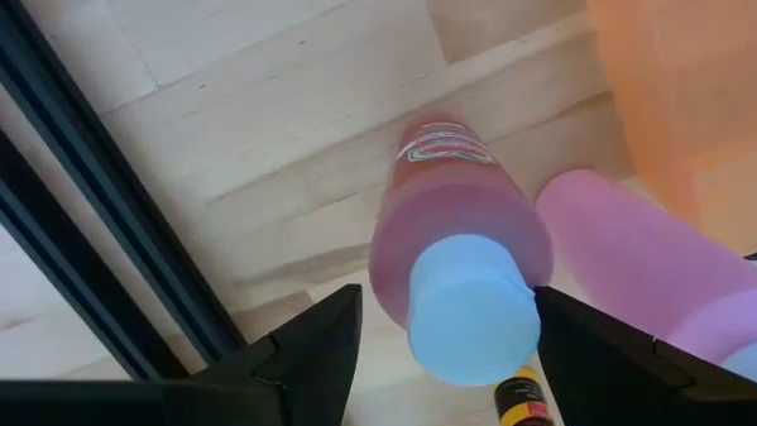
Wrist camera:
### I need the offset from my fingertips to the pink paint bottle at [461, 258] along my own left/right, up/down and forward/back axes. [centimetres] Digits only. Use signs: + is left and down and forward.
(-0.3, -1.5, -0.4)

